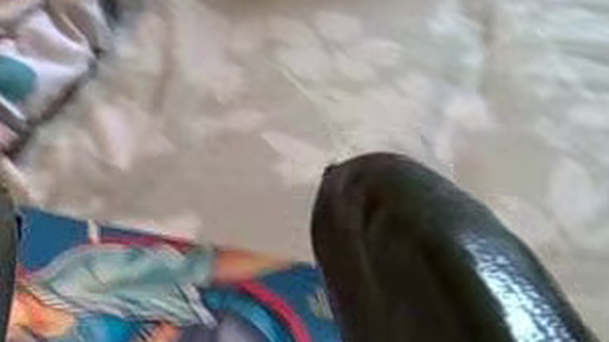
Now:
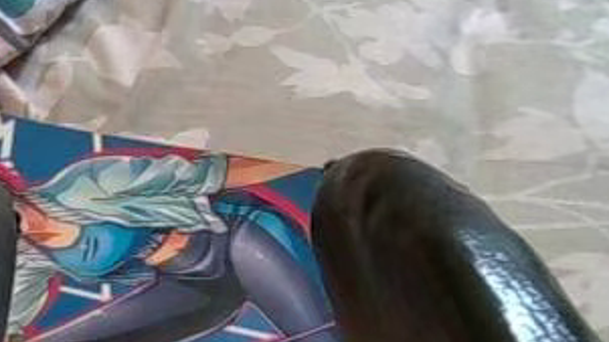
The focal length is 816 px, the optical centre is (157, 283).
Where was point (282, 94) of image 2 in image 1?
[270, 181]
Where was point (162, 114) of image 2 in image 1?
[156, 200]
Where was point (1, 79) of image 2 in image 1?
[2, 164]
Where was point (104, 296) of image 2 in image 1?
out of view
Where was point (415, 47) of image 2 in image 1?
[399, 133]
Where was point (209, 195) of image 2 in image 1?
[198, 287]
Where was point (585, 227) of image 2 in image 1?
hidden
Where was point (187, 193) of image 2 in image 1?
[177, 283]
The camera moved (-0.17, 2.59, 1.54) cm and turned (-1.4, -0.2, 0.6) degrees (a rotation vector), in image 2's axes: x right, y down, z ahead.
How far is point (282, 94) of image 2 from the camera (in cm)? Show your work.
In image 1: (270, 181)
Lens distortion: small
Without the rotation = (270, 181) rotated by (1.4, 0.2, -0.6) degrees = (272, 159)
Shift in y = 159 - 94 = 65 px
Pixels from centre = 159 - 283 = -124 px
Depth = (focal length * move down - pixels from centre * move ahead) / shift = (816 * 2.59 - (-124) * 1.54) / 65 = (2113.44 - (-190.96)) / 65 = 2304.4 / 65 = 35.5 cm
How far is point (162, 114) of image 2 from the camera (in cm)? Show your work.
In image 1: (156, 200)
Lens distortion: small
Without the rotation = (156, 200) rotated by (1.4, 0.2, -0.6) degrees = (158, 180)
Shift in y = 180 - 114 = 66 px
Pixels from centre = 180 - 283 = -103 px
Depth = (focal length * move down - pixels from centre * move ahead) / shift = (816 * 2.59 - (-103) * 1.54) / 66 = (2113.44 - (-158.62)) / 66 = 2272.06 / 66 = 34.4 cm
